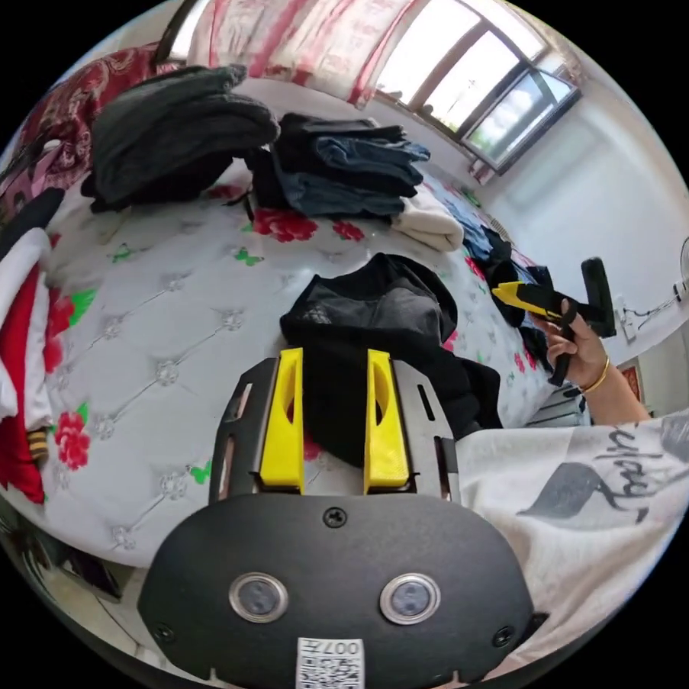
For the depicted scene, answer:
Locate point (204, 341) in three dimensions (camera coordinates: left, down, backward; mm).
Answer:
(192, -5, -257)

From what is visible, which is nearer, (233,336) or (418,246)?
(233,336)

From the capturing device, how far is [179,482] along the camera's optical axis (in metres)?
0.170

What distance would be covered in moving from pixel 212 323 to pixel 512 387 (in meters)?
0.764

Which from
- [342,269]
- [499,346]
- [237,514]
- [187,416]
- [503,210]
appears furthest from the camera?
[503,210]

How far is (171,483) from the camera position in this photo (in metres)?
0.164

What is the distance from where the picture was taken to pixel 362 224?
539 mm

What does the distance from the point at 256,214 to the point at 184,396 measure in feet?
1.314

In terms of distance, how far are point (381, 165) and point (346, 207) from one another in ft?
0.455

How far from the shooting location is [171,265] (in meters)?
0.275

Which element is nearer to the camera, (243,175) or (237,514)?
(237,514)

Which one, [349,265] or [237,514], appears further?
[349,265]

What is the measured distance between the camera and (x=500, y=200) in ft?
5.064

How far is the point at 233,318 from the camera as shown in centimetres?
28.9

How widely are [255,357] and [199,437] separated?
13.0cm

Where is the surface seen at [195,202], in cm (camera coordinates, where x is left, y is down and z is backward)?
(33.4, -32.5, -35.1)

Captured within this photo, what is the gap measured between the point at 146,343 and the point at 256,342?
0.163 meters

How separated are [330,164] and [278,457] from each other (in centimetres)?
48.0

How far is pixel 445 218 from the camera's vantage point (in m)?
0.556

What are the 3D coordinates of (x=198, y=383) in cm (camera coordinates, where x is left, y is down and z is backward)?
(18.6, 4.8, -23.3)

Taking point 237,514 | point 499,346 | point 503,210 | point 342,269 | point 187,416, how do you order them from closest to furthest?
1. point 237,514
2. point 187,416
3. point 342,269
4. point 499,346
5. point 503,210

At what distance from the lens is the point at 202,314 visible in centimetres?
27.0

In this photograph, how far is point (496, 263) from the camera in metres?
0.734
